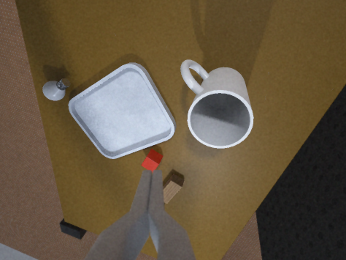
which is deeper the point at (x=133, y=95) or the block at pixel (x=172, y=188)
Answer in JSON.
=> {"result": "block at pixel (x=172, y=188)"}
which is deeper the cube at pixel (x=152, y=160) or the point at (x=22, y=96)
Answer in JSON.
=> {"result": "point at (x=22, y=96)"}
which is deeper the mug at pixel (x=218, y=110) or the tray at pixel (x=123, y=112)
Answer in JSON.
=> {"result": "tray"}
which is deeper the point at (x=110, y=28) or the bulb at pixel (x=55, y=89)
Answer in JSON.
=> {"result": "bulb at pixel (x=55, y=89)"}
